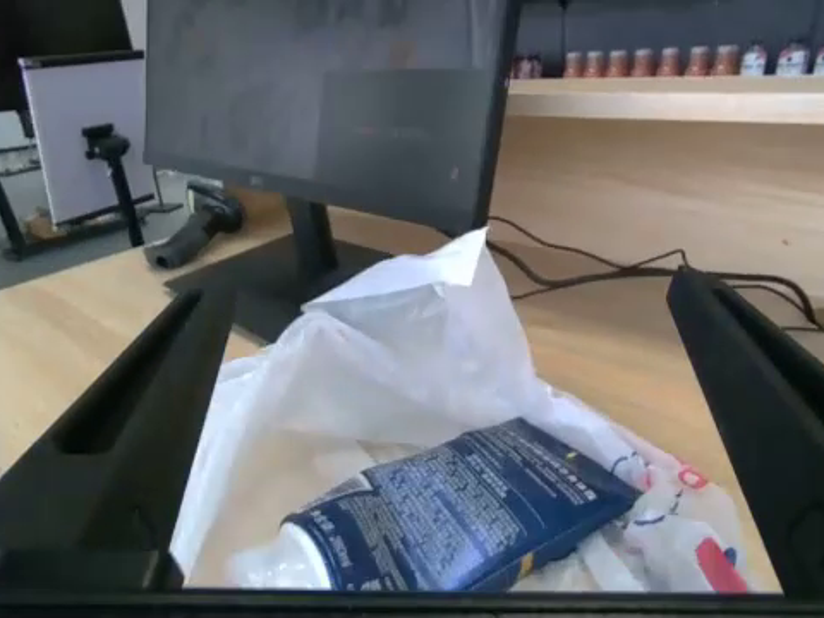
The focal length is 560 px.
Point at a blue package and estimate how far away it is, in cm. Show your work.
Pixel: (454, 517)
Edge pixels: (329, 569), (601, 468)
Span in the image = sqrt((601 - 329)**2 + (569 - 468)**2) = 290 px
True span ~ 12.3 cm
Depth = focal length * true span / span in the image = 560 * 12.3 / 290 = 23.8 cm
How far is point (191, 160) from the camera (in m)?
0.538
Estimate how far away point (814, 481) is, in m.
0.076
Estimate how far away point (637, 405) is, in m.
0.340
